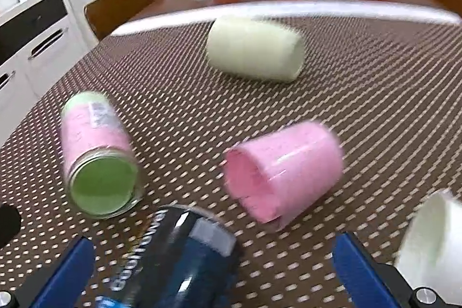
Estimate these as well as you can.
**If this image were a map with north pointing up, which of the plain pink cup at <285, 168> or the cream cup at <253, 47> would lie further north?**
the cream cup

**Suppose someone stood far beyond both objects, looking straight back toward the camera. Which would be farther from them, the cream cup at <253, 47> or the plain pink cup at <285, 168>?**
the plain pink cup

